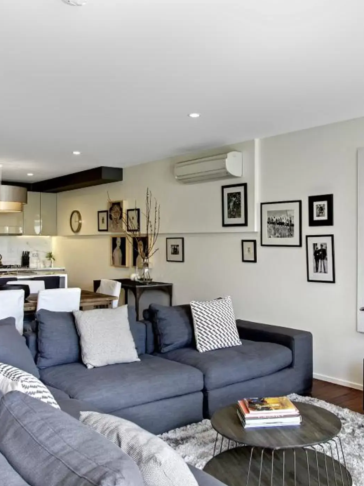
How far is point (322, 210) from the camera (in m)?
4.992
